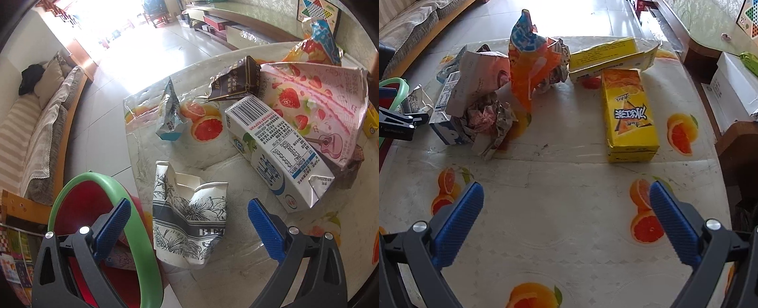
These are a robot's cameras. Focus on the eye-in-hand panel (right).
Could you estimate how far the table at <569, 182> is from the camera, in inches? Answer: 9.3
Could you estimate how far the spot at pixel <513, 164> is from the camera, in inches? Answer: 9.8
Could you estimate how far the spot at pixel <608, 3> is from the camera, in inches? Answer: 58.6
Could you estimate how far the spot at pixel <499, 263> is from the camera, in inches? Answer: 7.5
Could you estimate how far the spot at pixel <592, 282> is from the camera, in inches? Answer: 7.1
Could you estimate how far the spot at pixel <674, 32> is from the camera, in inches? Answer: 24.7
